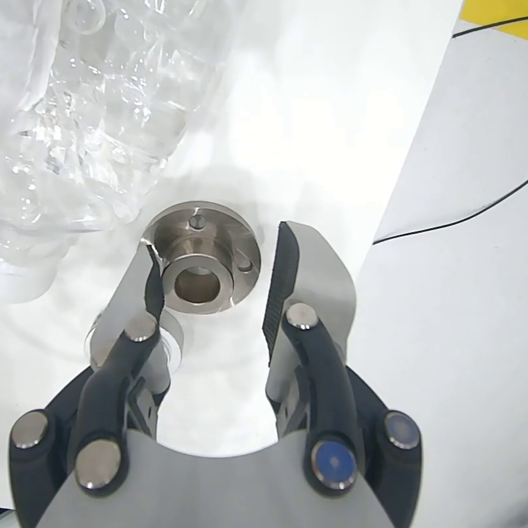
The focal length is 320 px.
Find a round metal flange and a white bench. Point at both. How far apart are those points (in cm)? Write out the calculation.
Round metal flange: pixel (207, 231), depth: about 12.4 cm
White bench: pixel (312, 83), depth: about 11.3 cm
Gap in the image plane: about 6.6 cm
Depth gap = 12.4 - 11.3 = 1.1 cm
Distance = sqrt(gap in the image plane^2 + depth gap^2) = sqrt(6.6^2 + 1.1^2) = 6.7 cm
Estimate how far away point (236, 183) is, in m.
0.130
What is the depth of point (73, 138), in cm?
8.8
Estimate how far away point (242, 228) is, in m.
0.125
